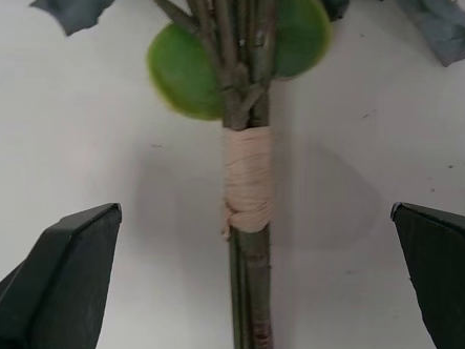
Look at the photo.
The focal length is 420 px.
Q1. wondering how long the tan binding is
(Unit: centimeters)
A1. approx. 2.7 cm

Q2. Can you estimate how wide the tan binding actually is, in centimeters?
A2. approx. 1.3 cm

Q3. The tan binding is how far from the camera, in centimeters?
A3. approx. 10.6 cm

